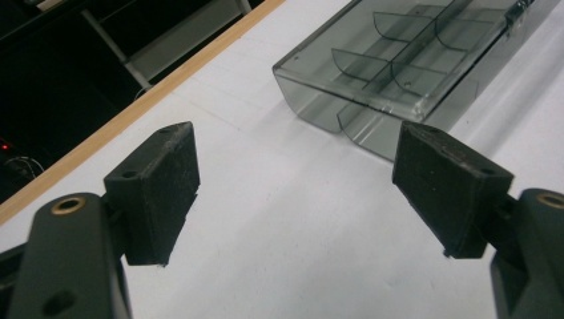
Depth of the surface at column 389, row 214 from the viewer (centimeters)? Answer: 16.7
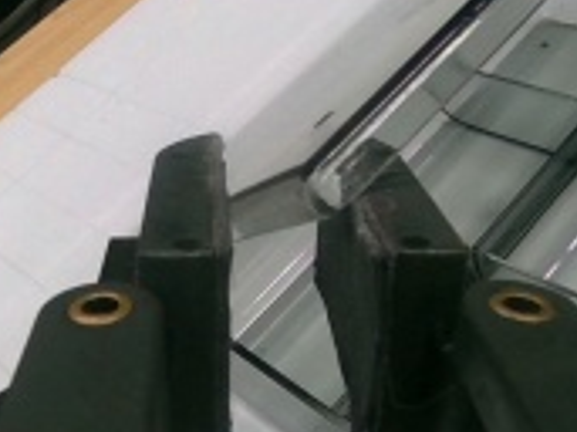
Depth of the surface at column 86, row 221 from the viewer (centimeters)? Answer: 28.0
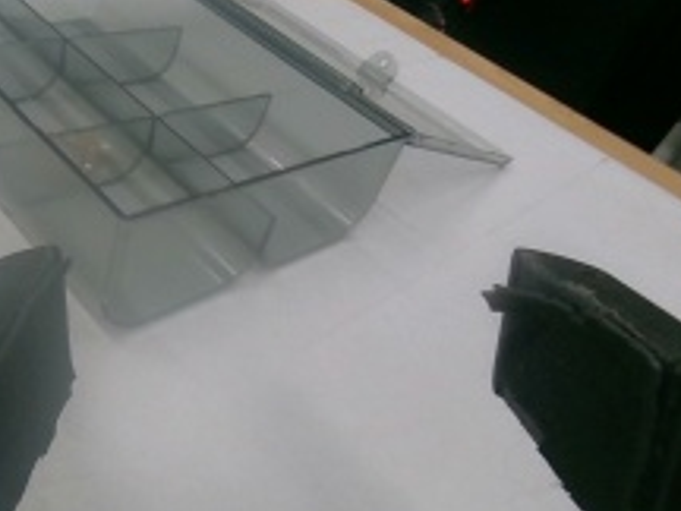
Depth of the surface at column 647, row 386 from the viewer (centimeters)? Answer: 7.8
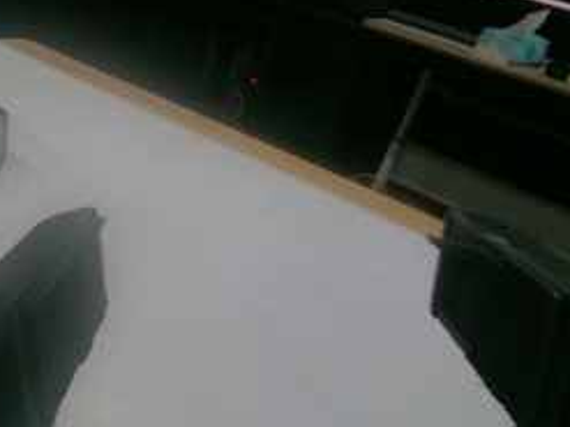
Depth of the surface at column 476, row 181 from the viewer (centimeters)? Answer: 170.5
